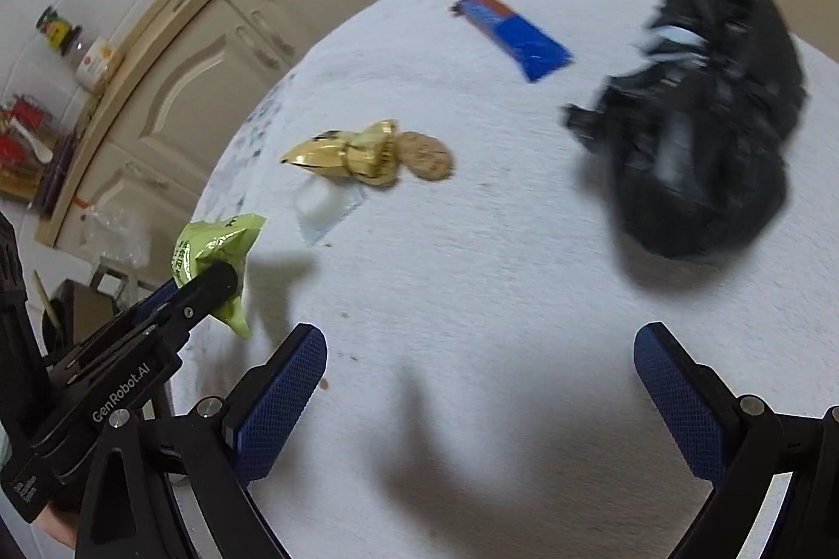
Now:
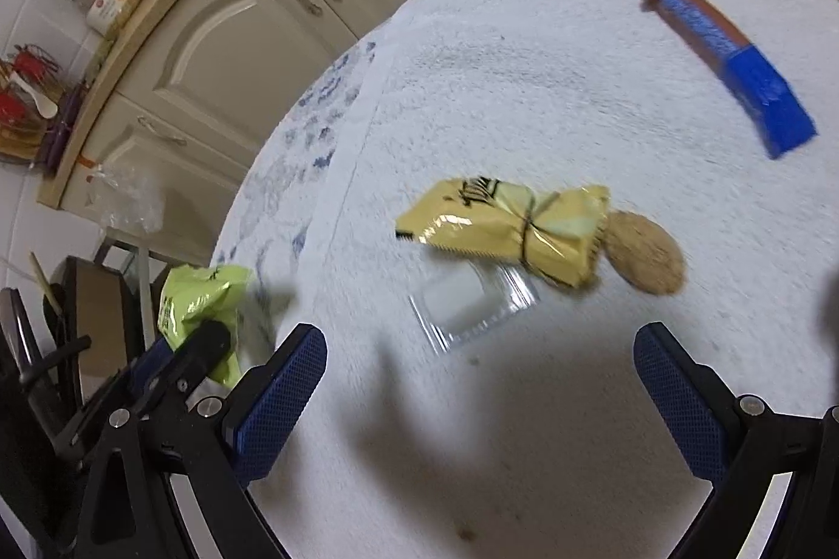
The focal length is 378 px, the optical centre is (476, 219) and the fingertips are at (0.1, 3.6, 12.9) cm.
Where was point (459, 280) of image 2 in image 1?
[315, 188]
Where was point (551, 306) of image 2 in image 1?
[371, 199]
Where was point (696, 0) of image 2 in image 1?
out of view
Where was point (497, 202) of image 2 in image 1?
[332, 137]
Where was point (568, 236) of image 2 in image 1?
[367, 146]
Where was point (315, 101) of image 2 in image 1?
[257, 117]
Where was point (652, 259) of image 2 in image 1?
[425, 156]
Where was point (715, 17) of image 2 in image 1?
[493, 5]
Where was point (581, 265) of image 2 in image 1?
[375, 163]
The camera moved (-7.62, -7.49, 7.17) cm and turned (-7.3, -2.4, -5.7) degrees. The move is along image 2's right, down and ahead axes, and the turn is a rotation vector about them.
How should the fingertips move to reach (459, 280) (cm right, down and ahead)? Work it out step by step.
In image 1: (315, 188)
Lens distortion: small
Corrected for the turn = (315, 188) rotated by (7.3, 2.4, 5.7) degrees = (336, 124)
Disparity in y = 124 - 280 = -156 px
Pixels from centre = 124 - 219 = -95 px
Depth = (focal length * move down - pixels from centre * move ahead) / disparity = (378 * (-7.49) - (-95) * 7.17) / (-156) = (-2831.22 - (-681.15)) / (-156) = -2150.07 / (-156) = 13.8 cm
Right of the camera = (x - centre x) * depth / focal length = (459 - 476) * 13.8 / 378 = -0.6 cm
Down from the camera = (y - centre y) * depth / focal length = (280 - 219) * 13.8 / 378 = 2.2 cm
Offset = (right, down, depth) - fingertips = (-0.6, 2.2, 13.8) - (0.1, 3.6, 12.9) = (-0.7, -1.4, 0.9) cm
If I closed now, would that point be between the fingertips? maybe
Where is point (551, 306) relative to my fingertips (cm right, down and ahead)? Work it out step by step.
In image 1: (371, 199)
Lens distortion: small
Corrected for the turn = (371, 199) rotated by (7.3, 2.4, 5.7) degrees = (391, 141)
Disparity in y = 141 - 306 = -165 px
Pixels from centre = 141 - 219 = -78 px
Depth = (focal length * move down - pixels from centre * move ahead) / disparity = (378 * (-7.49) - (-78) * 7.17) / (-165) = (-2831.22 - (-559.26)) / (-165) = -2271.96 / (-165) = 13.8 cm
Right of the camera = (x - centre x) * depth / focal length = (551 - 476) * 13.8 / 378 = 2.7 cm
Down from the camera = (y - centre y) * depth / focal length = (306 - 219) * 13.8 / 378 = 3.2 cm
Offset = (right, down, depth) - fingertips = (2.7, 3.2, 13.8) - (0.1, 3.6, 12.9) = (2.6, -0.4, 0.9) cm
If I closed now, would that point be between the fingertips? maybe
